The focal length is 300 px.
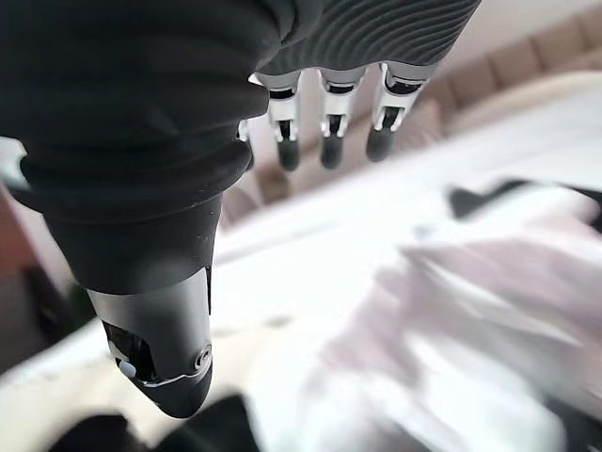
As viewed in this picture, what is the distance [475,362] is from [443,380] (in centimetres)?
1.7

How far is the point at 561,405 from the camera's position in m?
0.111

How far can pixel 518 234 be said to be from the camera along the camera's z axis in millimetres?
181

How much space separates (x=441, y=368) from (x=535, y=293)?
6.3 cm

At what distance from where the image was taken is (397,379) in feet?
0.454

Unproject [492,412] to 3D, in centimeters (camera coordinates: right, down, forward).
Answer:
(7.8, 6.7, 11.5)

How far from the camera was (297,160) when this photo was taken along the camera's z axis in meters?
0.173

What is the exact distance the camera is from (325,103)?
14.3cm

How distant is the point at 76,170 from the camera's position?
0.157ft

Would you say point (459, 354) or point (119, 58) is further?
point (459, 354)

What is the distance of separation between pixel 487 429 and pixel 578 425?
0.030 meters

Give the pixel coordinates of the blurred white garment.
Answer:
(451, 330)

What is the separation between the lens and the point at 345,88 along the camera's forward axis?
0.125m

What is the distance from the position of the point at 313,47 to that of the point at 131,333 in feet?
0.306

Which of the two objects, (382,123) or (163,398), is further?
(382,123)

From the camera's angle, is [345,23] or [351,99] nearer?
[345,23]

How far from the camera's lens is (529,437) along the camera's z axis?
0.104m

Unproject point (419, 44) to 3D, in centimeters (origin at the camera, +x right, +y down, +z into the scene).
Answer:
(3.8, -5.7, 8.8)
